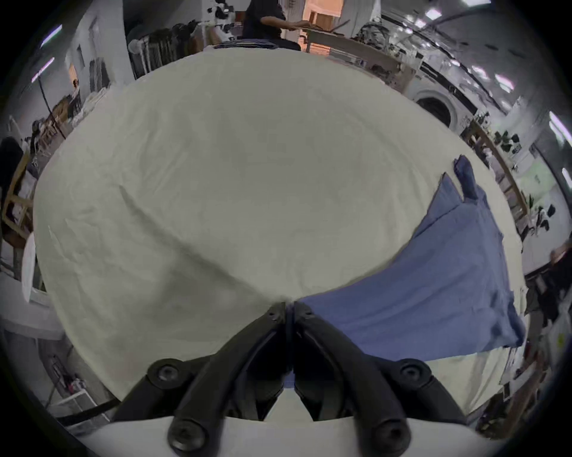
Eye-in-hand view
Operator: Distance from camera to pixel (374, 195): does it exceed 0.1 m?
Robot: Yes.
